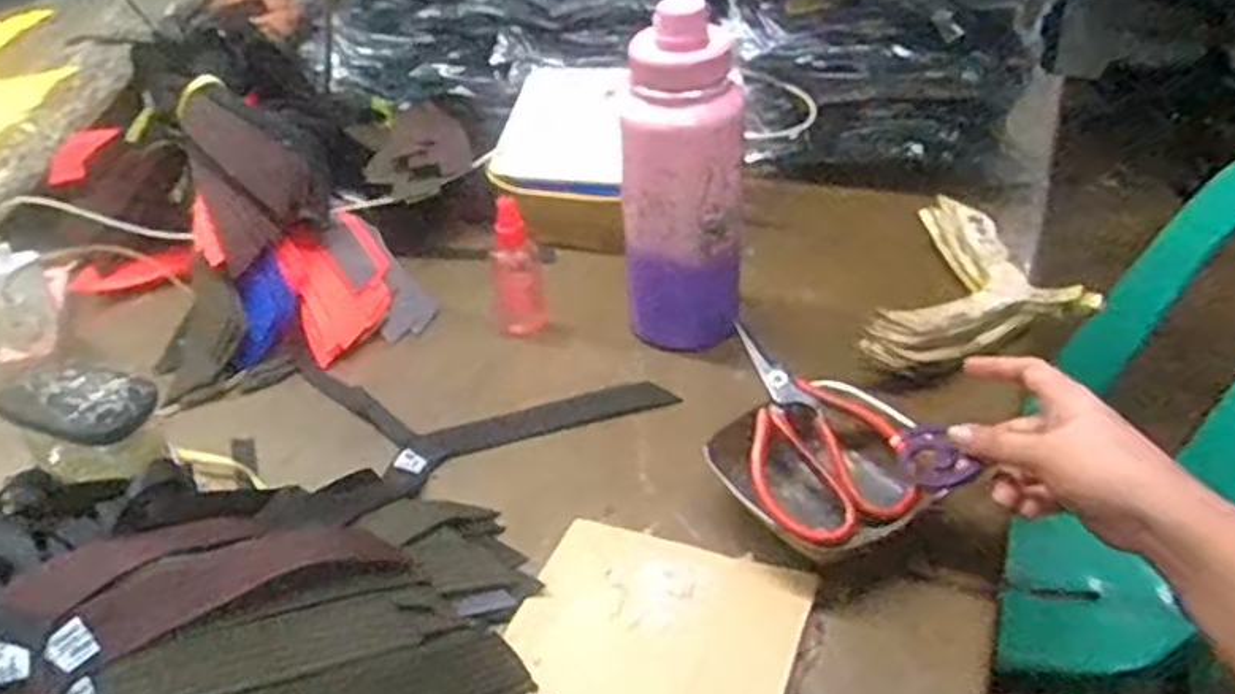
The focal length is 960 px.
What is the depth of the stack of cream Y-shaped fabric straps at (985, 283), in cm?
74.9
